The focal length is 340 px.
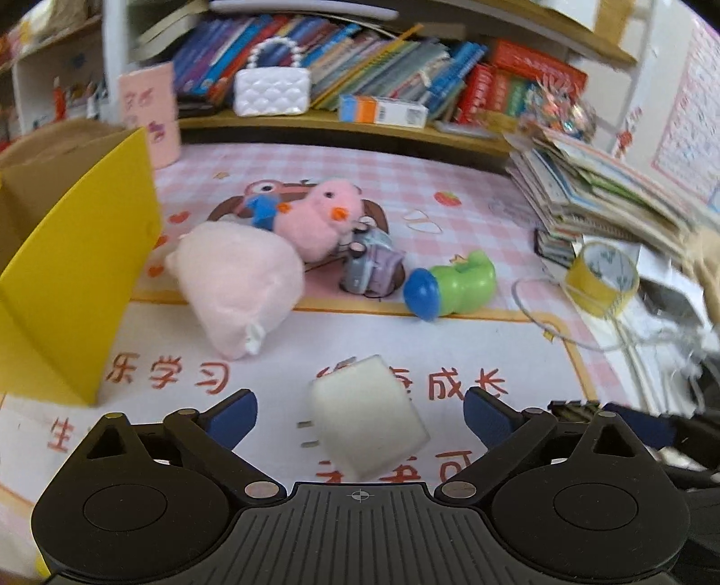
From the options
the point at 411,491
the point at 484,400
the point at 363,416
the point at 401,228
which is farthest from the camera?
the point at 401,228

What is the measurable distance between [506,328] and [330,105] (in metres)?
0.497

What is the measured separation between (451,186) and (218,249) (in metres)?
0.378

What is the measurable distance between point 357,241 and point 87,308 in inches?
8.34

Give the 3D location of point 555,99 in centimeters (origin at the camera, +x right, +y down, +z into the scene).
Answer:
(35.4, -38.5, 45.0)

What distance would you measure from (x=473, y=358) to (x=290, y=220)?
178mm

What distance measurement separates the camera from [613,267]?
0.326 m

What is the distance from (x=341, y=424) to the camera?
0.478 ft

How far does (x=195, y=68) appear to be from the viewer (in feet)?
1.482

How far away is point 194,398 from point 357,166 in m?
0.390

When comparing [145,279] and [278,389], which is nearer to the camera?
[278,389]

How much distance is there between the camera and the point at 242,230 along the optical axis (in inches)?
8.08

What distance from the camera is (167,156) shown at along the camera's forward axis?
0.413 metres

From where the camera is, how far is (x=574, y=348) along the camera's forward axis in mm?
271

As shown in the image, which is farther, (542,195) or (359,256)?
(542,195)

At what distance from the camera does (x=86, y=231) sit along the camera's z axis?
0.168 metres

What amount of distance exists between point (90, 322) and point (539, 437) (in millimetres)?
258

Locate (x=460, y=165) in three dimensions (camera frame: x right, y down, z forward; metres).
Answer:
(0.182, -0.267, 0.565)

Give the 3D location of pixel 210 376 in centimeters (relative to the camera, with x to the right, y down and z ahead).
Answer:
(-10.3, 4.6, 21.0)

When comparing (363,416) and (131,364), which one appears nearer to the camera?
(363,416)

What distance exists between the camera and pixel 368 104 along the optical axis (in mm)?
479

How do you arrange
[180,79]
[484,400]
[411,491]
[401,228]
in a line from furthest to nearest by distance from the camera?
[180,79]
[401,228]
[484,400]
[411,491]

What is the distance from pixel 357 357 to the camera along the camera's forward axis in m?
0.238
